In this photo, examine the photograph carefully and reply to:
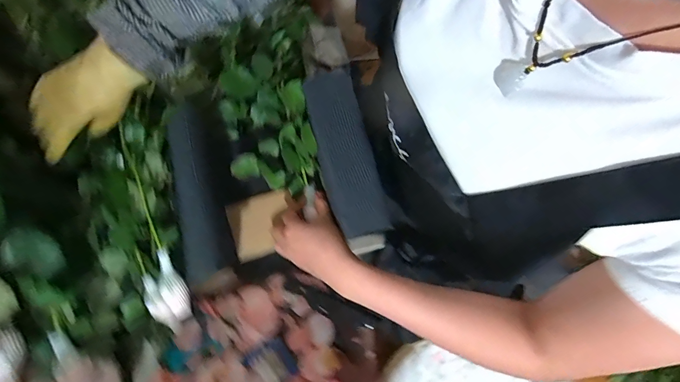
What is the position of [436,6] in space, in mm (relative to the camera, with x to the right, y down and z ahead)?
(67, -129, 246)

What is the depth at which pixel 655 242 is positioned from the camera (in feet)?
0.631

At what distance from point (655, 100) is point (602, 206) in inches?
2.33

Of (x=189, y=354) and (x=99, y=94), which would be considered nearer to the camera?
(x=99, y=94)

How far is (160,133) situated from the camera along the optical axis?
0.528 metres

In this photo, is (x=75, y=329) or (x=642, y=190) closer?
(x=642, y=190)

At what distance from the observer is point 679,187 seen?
171 millimetres

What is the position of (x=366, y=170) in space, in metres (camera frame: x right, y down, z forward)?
(0.032, -0.024, 0.425)

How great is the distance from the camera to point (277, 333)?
0.520 m

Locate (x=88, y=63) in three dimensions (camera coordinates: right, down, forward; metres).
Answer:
(-0.310, -0.158, 0.435)

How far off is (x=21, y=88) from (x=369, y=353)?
0.620 m

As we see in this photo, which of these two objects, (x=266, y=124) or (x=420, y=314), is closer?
(x=420, y=314)

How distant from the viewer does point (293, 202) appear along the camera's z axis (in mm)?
518

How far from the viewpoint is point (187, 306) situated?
475 mm

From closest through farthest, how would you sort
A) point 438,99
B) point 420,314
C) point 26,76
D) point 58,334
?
1. point 438,99
2. point 420,314
3. point 58,334
4. point 26,76

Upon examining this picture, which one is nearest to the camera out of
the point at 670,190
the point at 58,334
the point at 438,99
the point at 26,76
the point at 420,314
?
the point at 670,190

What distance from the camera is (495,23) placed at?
22.2 cm

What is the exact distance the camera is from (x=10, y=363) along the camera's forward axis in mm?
384

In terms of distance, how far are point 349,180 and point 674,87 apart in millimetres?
299

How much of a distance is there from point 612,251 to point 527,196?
2.38 inches

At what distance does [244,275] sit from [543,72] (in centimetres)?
46.2

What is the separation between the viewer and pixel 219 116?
586 mm

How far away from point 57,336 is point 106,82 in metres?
0.327
